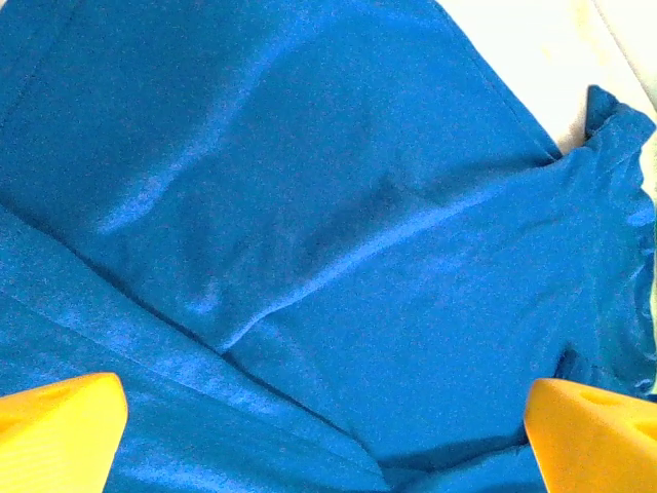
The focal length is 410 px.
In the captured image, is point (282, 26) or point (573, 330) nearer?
point (282, 26)

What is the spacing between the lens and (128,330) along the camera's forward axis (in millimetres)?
157

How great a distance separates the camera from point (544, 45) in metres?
0.37

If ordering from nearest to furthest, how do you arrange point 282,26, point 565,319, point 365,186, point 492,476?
point 282,26 → point 365,186 → point 492,476 → point 565,319

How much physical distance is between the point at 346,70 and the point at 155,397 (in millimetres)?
195

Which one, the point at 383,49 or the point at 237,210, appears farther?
the point at 383,49

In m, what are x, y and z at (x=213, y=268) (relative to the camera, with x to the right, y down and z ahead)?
(-0.049, 0.008, 0.182)

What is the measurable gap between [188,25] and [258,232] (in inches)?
3.90

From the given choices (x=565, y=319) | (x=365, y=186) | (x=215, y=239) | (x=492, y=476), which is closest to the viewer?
(x=215, y=239)

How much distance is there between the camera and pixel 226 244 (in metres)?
0.19

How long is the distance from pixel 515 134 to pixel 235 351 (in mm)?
279

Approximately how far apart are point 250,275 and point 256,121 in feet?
0.25

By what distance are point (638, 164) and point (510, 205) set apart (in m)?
0.23

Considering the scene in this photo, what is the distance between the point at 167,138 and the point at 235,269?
65mm

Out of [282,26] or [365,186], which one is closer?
[282,26]

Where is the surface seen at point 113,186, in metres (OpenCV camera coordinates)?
(-0.085, -0.026, 0.163)

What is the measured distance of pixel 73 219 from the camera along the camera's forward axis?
0.509ft

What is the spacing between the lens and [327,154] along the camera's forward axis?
0.728ft

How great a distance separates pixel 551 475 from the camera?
0.280 ft

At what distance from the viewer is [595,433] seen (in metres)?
0.07

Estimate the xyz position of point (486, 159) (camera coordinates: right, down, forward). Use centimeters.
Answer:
(12.4, -6.8, 30.2)

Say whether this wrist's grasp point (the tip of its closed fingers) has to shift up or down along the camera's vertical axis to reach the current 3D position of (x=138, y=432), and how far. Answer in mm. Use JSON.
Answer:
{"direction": "down", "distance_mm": 40}

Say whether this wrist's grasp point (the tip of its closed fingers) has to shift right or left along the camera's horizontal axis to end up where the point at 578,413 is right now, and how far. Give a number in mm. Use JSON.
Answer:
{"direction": "right", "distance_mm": 48}

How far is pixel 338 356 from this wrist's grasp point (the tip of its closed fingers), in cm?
13.0

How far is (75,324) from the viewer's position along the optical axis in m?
0.15

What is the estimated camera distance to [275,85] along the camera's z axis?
0.20 m

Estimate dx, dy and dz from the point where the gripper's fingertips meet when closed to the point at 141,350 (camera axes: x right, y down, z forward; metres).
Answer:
(-0.073, 0.006, 0.066)
